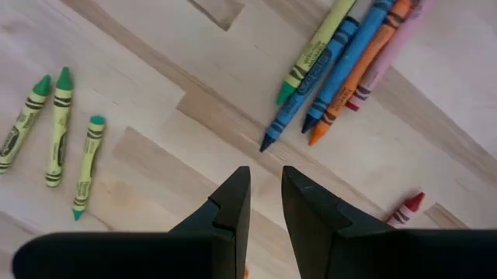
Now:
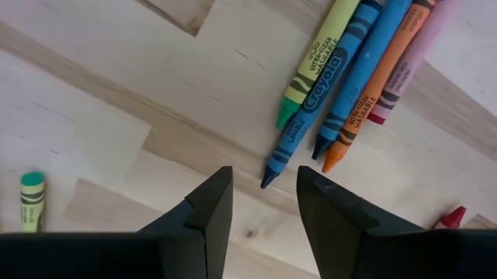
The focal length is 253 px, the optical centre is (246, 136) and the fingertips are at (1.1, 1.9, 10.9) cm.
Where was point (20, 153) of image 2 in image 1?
[92, 100]
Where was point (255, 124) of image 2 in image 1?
[260, 100]
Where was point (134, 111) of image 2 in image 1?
[175, 80]
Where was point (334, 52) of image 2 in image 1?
[323, 52]
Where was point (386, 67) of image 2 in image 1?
[361, 67]
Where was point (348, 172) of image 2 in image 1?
[329, 149]
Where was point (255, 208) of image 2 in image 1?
[253, 168]
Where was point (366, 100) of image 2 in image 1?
[345, 90]
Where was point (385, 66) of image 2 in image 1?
[360, 66]
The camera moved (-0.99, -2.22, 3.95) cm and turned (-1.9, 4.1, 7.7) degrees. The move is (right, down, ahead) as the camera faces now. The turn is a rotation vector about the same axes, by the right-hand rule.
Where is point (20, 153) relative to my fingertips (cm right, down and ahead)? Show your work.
Match in image 1: (92, 100)
Lens distortion: small
Without the rotation = (92, 100) rotated by (1.9, -4.1, -7.7) degrees = (61, 113)
Parallax in x = 61 - 20 = 41 px
Pixels from centre = 61 - 246 = -185 px
Depth = (focal length · move right - pixels from centre · move ahead) / parallax = (253 · (-0.99) - (-185) · 3.95) / 41 = (-250.47 - (-730.75)) / 41 = 480.28 / 41 = 11.7 cm
Right of the camera = (x - centre x) · depth / focal length = (20 - 246) · 11.7 / 253 = -10.5 cm
Down from the camera = (y - centre y) · depth / focal length = (153 - 136) · 11.7 / 253 = 0.8 cm
Offset = (right, down, depth) - fingertips = (-10.5, 0.8, 11.7) - (1.1, 1.9, 10.9) = (-11.6, -1.1, 0.8) cm
Between the fingers? no
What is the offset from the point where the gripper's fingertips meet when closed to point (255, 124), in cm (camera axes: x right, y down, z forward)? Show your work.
Match in image 1: (260, 100)
Lens distortion: small
Without the rotation = (260, 100) rotated by (1.9, -4.1, -7.7) degrees = (236, 91)
Parallax in y = 91 - 124 = -33 px
Pixels from centre = 91 - 136 = -45 px
Depth = (focal length · move down - pixels from centre · move ahead) / parallax = (253 · (-2.22) - (-45) · 3.95) / (-33) = (-561.66 - (-177.75)) / (-33) = -383.91 / (-33) = 11.6 cm
Right of the camera = (x - centre x) · depth / focal length = (255 - 246) · 11.6 / 253 = 0.4 cm
Down from the camera = (y - centre y) · depth / focal length = (124 - 136) · 11.6 / 253 = -0.6 cm
Offset = (right, down, depth) - fingertips = (0.4, -0.6, 11.6) - (1.1, 1.9, 10.9) = (-0.7, -2.5, 0.7) cm
Between the fingers? no
